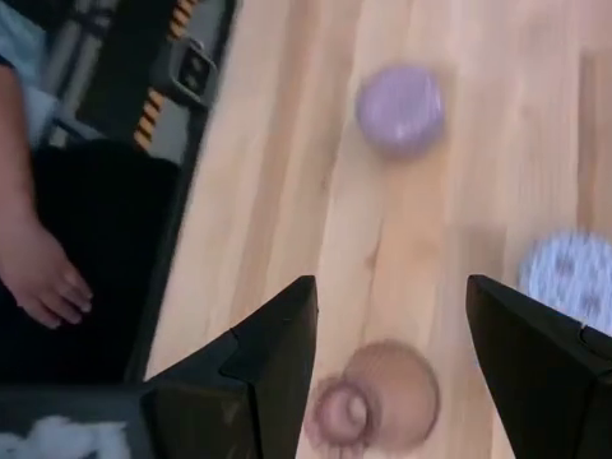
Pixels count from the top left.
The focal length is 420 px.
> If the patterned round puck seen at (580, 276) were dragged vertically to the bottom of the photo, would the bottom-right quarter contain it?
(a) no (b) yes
(b)
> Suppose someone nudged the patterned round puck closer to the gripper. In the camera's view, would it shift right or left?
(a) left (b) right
(a)
